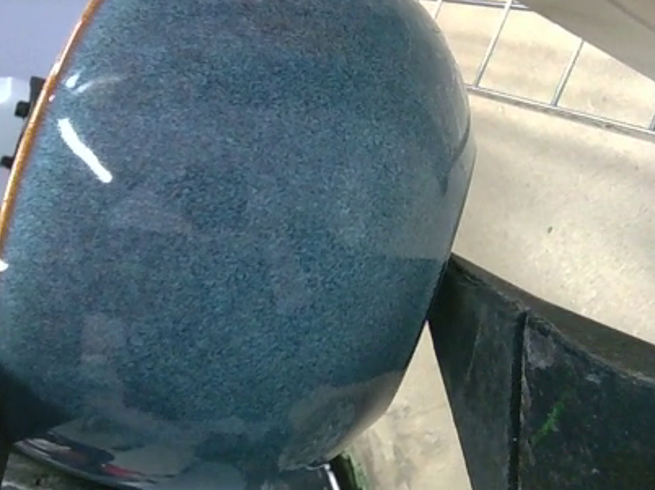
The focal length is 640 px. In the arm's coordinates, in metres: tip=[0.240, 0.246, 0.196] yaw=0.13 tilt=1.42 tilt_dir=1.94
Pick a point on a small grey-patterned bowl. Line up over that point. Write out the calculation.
Small grey-patterned bowl: at (237, 189)
Spot straight below the gripper: (645, 328)
Offset right in the image ≈ 0.047 m (measured in the arm's xy plane; from this camera angle, the point appears left of the landing spot)
Offset up in the image ≈ -0.006 m (measured in the arm's xy plane; from this camera angle, the point appears above the landing spot)
Image right, in the arm's axes = (cos(yaw), sin(yaw)) = (cos(0.13), sin(0.13)) = (0.992, 0.130)
Image up, in the arm's axes = (-sin(yaw), cos(yaw)) = (-0.130, 0.992)
Move = offset right × image right + offset up × image up = 0.047 × (0.992, 0.130) + (-0.006) × (-0.130, 0.992) = (0.047, 0.000) m
New position = tip + move = (0.240, 0.246) + (0.047, 0.000) = (0.287, 0.246) m
Distance to move = √(0.047² + 0.000²) = 0.047 m
Lined up before the move (within 0.02 m)? 0.047 ≥ 0.02, so no
